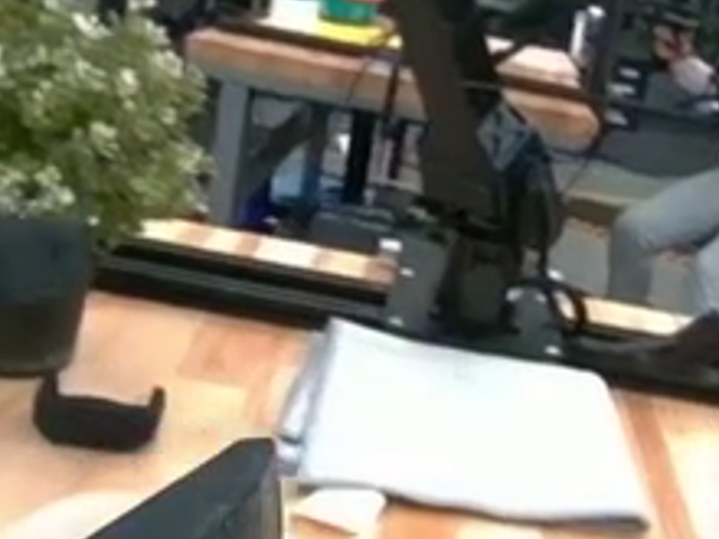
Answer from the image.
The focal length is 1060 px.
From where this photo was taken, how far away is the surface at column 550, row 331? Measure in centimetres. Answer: 73.4 centimetres
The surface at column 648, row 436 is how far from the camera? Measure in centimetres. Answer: 66.3 centimetres
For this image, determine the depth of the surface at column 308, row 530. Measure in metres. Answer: 0.501 metres
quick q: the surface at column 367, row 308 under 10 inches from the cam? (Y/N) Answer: N
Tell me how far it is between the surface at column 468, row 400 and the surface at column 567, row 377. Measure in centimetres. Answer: 8.9 centimetres
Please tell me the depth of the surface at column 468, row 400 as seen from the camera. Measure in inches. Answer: 25.3 inches
